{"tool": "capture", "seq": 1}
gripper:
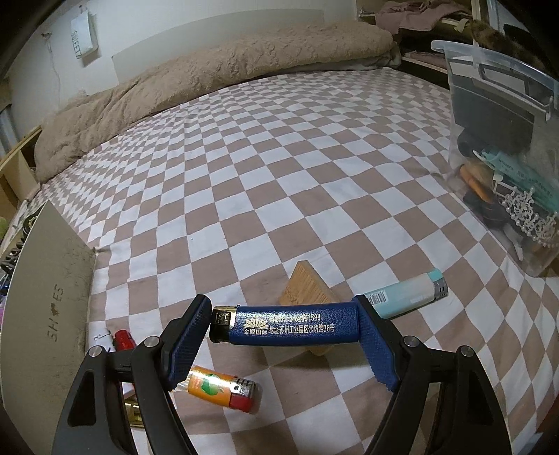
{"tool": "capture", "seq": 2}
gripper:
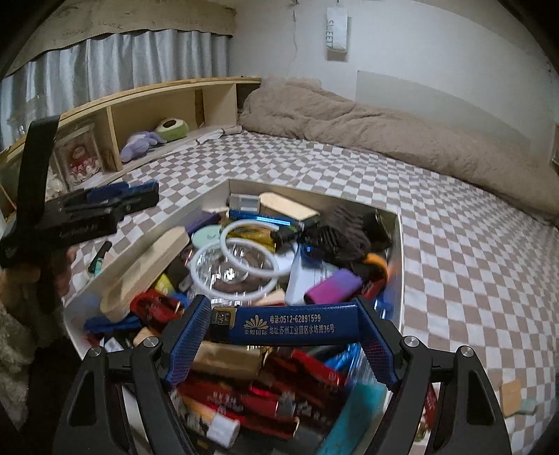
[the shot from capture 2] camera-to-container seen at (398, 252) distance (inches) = 7.8
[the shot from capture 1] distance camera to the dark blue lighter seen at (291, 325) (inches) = 3.9
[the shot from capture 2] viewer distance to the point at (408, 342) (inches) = 2.7
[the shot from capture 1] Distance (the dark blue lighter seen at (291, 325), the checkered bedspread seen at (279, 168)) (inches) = 8.6
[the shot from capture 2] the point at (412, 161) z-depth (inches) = 29.4
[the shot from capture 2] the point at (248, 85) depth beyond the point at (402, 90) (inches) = 8.5
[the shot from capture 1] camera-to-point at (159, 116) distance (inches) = 23.9
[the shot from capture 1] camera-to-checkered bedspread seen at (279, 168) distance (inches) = 10.6
